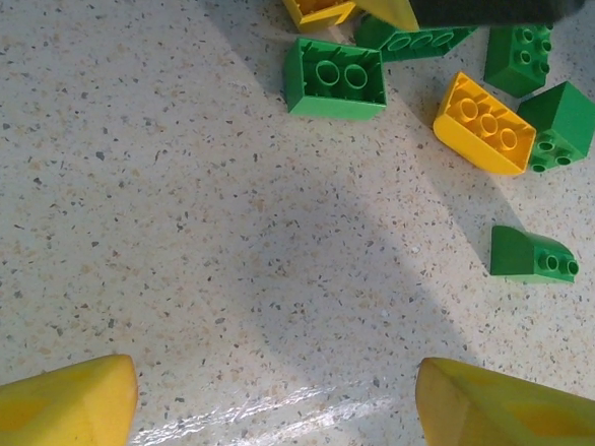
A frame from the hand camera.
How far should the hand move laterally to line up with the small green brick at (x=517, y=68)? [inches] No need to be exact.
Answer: Best guess: 6 in to the right.
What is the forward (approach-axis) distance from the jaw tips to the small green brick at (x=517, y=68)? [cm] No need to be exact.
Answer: I'd say 20 cm.
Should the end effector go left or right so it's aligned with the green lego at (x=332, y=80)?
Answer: The green lego at (x=332, y=80)? right.
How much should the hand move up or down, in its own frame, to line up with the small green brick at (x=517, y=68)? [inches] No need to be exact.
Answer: The up/down move of the end effector in its own frame that lines it up with the small green brick at (x=517, y=68) is 2 in up.
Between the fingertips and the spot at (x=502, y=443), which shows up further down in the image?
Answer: The spot at (x=502, y=443) is further down in the image.
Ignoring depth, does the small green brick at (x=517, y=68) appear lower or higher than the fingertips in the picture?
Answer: The small green brick at (x=517, y=68) is higher in the picture.
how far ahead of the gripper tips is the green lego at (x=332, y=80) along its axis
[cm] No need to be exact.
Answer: 15 cm or so.
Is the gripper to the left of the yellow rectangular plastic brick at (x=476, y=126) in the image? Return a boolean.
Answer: true
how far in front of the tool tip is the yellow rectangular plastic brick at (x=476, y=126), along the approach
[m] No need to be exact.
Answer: Approximately 0.17 m.
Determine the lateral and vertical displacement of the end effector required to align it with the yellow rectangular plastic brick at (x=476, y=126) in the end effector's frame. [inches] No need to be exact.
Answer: It's 5 in to the right and 1 in up.
